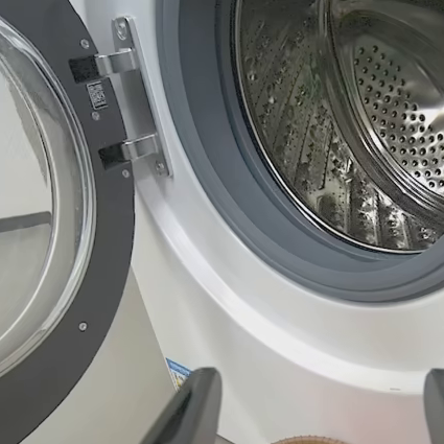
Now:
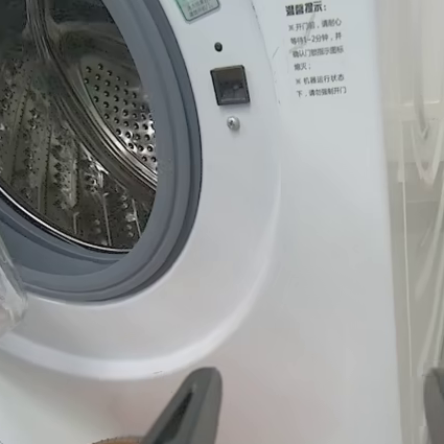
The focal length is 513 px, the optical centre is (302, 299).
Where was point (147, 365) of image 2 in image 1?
[386, 377]
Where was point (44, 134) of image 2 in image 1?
[306, 111]
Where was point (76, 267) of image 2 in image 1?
[328, 258]
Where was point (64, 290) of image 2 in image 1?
[319, 280]
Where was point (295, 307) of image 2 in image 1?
out of view
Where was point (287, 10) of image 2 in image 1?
out of view
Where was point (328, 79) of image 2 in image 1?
out of view
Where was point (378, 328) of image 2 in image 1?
out of view
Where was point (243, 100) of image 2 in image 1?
out of view
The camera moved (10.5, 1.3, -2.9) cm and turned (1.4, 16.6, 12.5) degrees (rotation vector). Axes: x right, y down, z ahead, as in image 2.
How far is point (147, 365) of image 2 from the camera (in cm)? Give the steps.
In image 1: (386, 377)
Lens distortion: small
Corrected for the turn = (386, 377) rotated by (-1.4, -16.6, -12.5) degrees = (254, 385)
Parallax in x = 254 - 147 = 107 px
Pixels from centre = 254 - 302 = -48 px
Depth = (focal length * move right - pixels from centre * move ahead) / parallax = (513 * 10.5 - (-48) * (-2.9)) / 107 = (5386.5 - 139.2) / 107 = 5247.3 / 107 = 49.0 cm
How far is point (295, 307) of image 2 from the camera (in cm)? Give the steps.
In image 1: out of view, so can't triangulate
Estimated depth: about 38.6 cm
